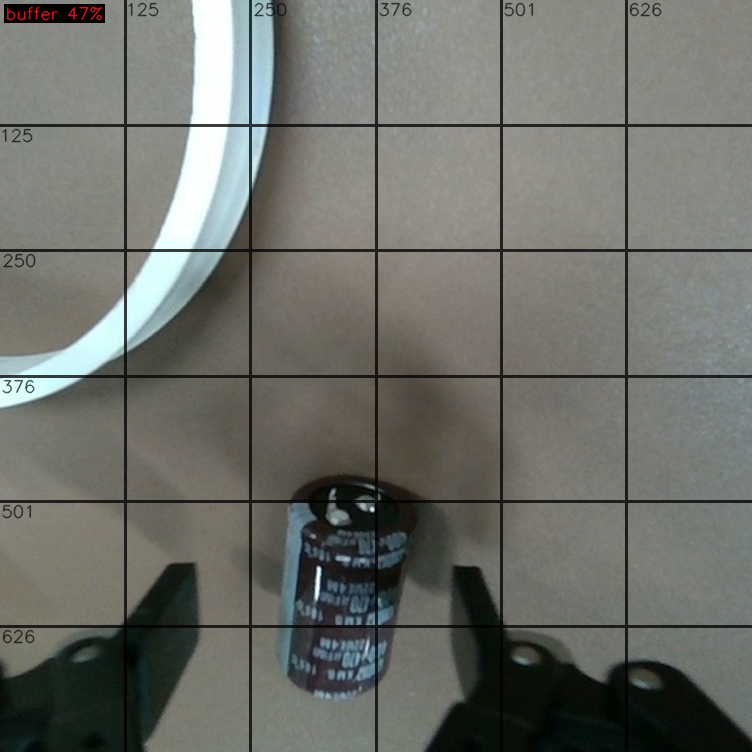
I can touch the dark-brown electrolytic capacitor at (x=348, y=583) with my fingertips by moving 0.8 centimetres to the right, 2.1 centimetres up and 2.9 centimetres back.
